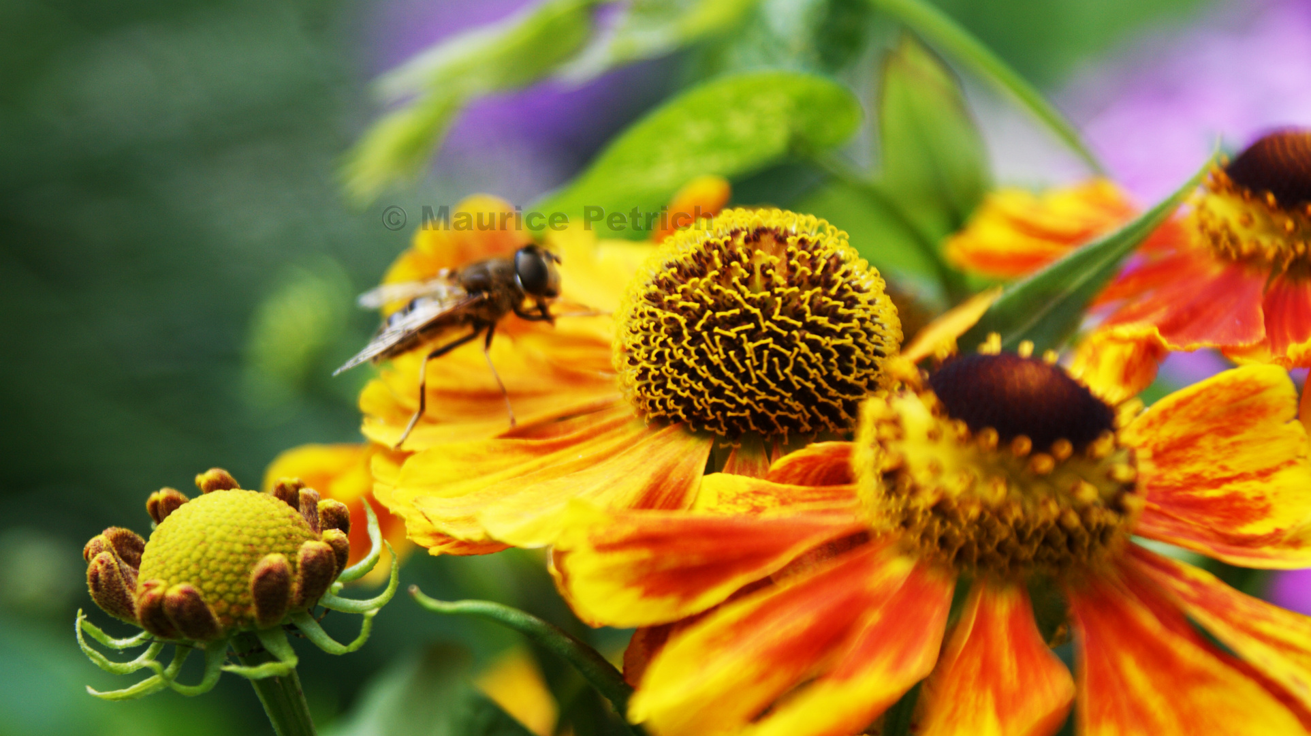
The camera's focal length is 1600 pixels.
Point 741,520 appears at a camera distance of 86 millimeters.
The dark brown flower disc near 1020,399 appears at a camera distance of 85 millimeters.
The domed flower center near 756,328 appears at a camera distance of 101 millimeters.
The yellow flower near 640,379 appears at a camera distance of 104 millimeters.
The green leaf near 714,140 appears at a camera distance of 123 millimeters.
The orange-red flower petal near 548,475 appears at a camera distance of 99 millimeters.
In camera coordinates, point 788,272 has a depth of 102 millimeters.
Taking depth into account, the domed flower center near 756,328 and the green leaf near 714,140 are 27 millimeters apart.
